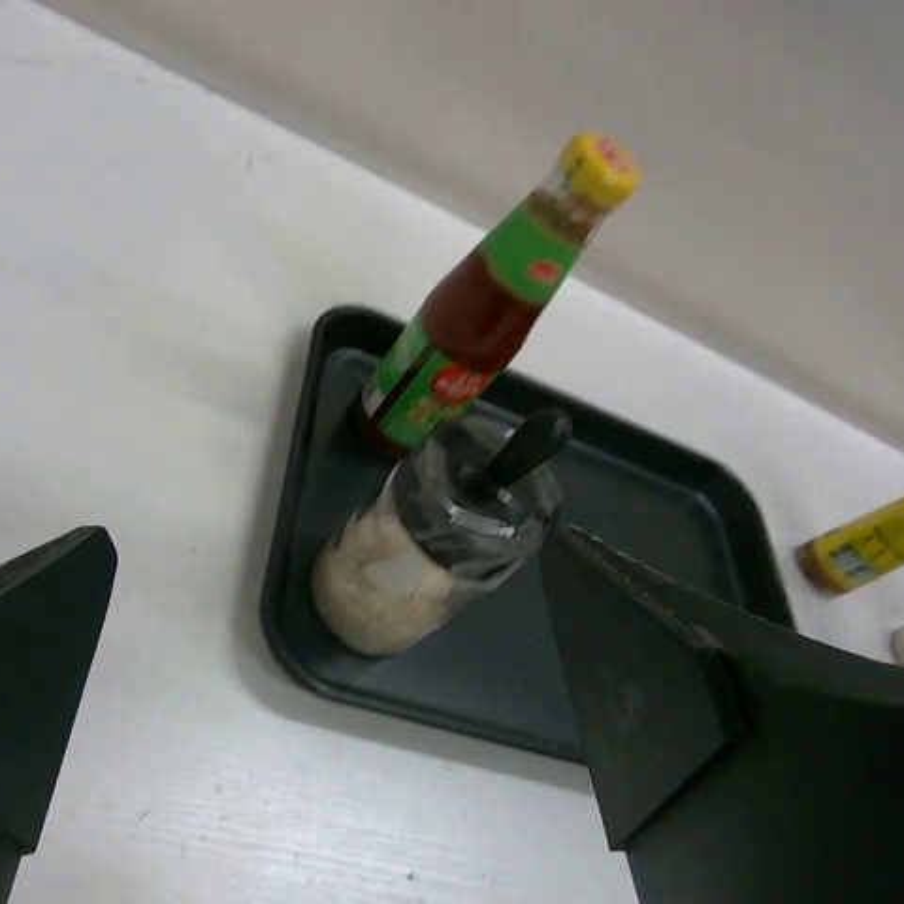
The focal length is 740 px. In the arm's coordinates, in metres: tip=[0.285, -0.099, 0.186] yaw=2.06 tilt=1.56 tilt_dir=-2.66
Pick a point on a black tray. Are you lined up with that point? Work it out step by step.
Black tray: pixel (484, 678)
Going straight down, the gripper lands at: (125, 769)
Gap right in the picture ≈ 0.164 m
Gap up in the picture ≈ 0.061 m
Picture right, in the arm's axes = (cos(yaw), sin(yaw)) = (cos(2.06), sin(2.06)) = (-0.470, 0.883)
Picture up, in the arm's axes = (-sin(yaw), cos(yaw)) = (-0.883, -0.470)
Move = gap right · picture right + gap up · picture up = 0.164 · (-0.470, 0.883) + 0.061 · (-0.883, -0.470) = (-0.131, 0.116) m
Target = tip + move = (0.285, -0.099) + (-0.131, 0.116) = (0.154, 0.017) m
Length of the move = √((-0.131)² + 0.116²) = 0.175 m
Lined up (within 0.02 m)? 0.175 ≥ 0.02, so no
